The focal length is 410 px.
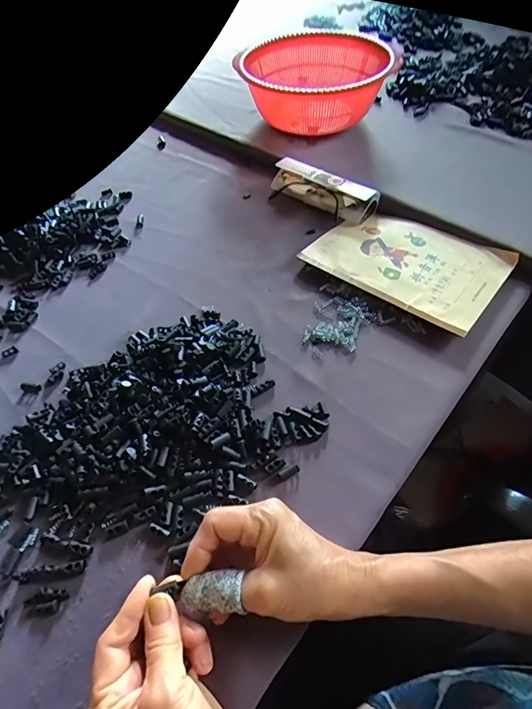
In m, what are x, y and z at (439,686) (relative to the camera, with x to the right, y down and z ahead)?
(0.118, 0.226, 0.281)

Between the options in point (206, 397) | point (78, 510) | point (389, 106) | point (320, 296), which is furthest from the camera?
point (389, 106)

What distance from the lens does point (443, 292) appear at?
17.83 inches

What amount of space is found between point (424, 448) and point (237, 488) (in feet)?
0.551

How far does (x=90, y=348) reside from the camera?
1.485 ft

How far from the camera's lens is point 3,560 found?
0.324m

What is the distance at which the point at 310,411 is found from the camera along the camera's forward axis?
38.4 cm

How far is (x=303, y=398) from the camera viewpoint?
0.398 m

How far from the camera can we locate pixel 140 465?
1.155 ft

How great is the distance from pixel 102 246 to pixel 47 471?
317mm

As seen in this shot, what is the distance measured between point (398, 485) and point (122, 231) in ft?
1.566

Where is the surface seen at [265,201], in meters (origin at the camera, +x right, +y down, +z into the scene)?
(-0.001, -0.225, 0.606)

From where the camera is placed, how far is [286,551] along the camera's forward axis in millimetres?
257

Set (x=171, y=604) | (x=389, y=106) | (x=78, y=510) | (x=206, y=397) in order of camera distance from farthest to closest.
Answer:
1. (x=389, y=106)
2. (x=206, y=397)
3. (x=78, y=510)
4. (x=171, y=604)

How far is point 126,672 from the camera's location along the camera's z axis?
9.48 inches

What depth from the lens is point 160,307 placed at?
48.5 centimetres

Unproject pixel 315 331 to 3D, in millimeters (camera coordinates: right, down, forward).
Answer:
(53, -25, 442)

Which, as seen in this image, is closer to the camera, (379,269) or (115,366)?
(115,366)

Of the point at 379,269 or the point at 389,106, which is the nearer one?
the point at 379,269

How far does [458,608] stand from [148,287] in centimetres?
43.8

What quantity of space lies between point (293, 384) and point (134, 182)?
0.453m

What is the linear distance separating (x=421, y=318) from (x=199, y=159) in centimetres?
47.4

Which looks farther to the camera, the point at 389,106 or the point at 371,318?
the point at 389,106
